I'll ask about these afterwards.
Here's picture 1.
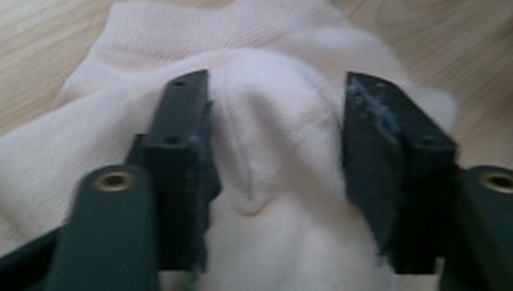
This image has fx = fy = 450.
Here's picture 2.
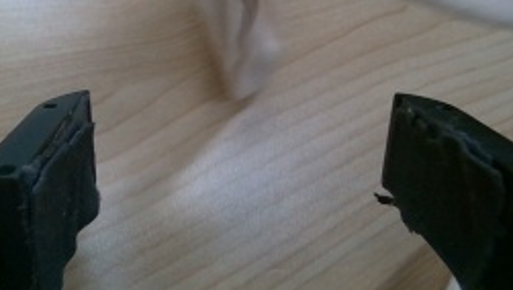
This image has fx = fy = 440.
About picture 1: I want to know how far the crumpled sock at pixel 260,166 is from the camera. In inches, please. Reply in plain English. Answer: Roughly 3.7 inches.
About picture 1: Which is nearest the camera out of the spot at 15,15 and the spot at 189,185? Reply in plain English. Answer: It's the spot at 189,185.
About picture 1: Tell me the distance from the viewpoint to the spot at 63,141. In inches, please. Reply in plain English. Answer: Maybe 3.4 inches.
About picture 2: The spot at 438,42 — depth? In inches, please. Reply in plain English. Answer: Depth: 8.6 inches.
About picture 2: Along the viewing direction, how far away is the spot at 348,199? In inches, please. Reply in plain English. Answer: The camera is 5.8 inches from the spot at 348,199.
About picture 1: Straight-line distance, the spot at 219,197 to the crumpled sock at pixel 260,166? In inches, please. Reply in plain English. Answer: roughly 0.4 inches
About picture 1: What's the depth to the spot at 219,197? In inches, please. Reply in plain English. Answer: Looks like 3.6 inches.
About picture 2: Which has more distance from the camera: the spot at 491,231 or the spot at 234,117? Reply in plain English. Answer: The spot at 234,117 lies farther out.
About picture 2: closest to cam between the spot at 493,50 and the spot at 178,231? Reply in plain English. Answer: Going with the spot at 178,231.
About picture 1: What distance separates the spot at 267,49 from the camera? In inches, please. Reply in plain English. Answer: The camera is 4.4 inches from the spot at 267,49.
